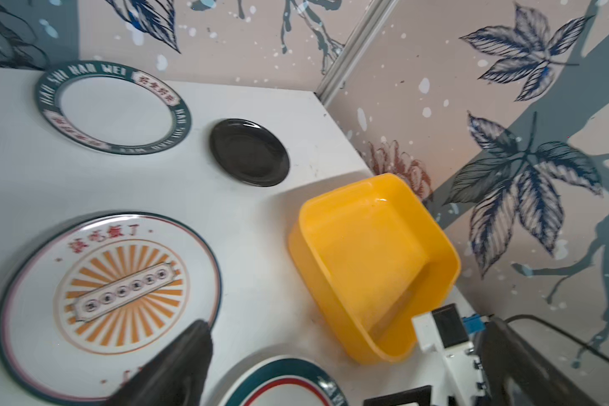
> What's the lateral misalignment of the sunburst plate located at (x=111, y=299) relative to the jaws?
23.8 cm to the left
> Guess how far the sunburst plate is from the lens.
Approx. 29.0 cm
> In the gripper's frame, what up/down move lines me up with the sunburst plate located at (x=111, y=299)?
15.3 cm down
